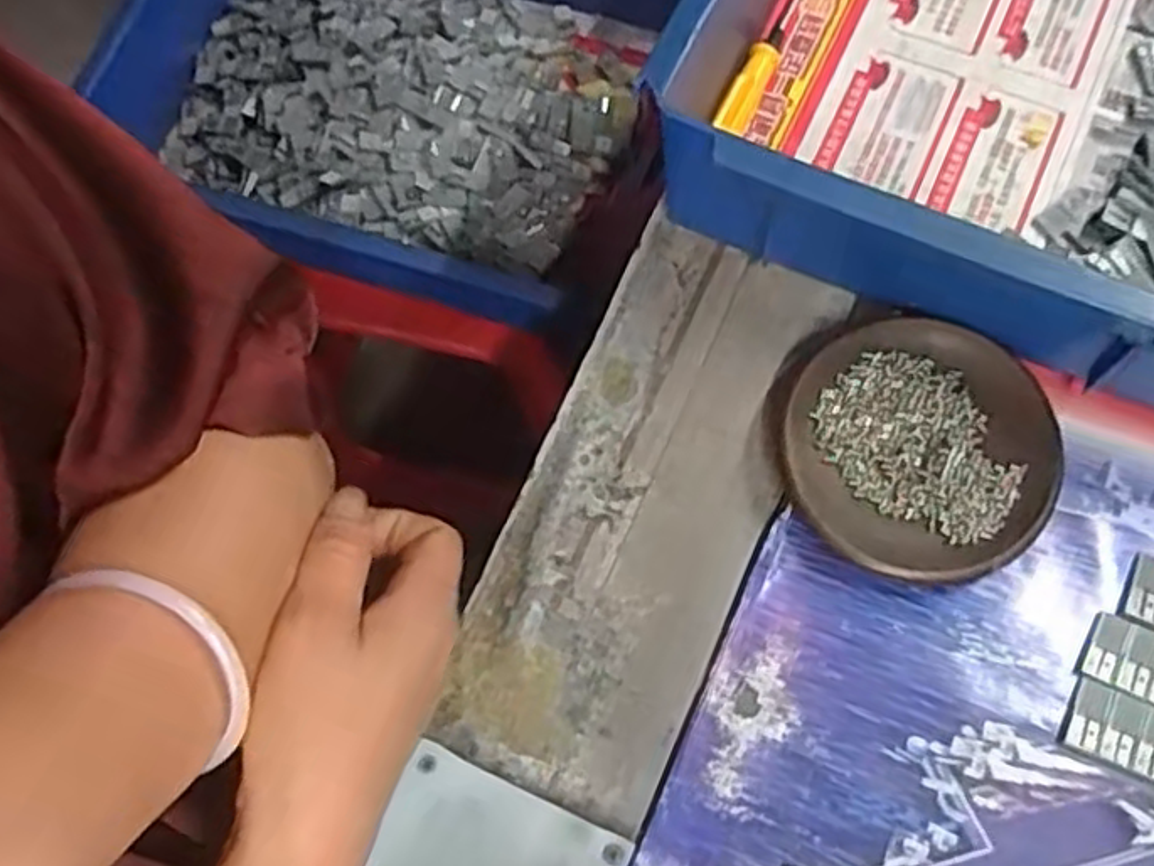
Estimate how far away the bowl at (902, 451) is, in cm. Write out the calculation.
Edge pixels: (775, 449), (1064, 449)
Actual size ≈ 12.1 cm
Size in the image = 1064 - 775 = 289 px
Focal length ≈ 940 px
Depth = focal length · actual size / size in the image = 940 · 12.1 / 289 = 39.4 cm
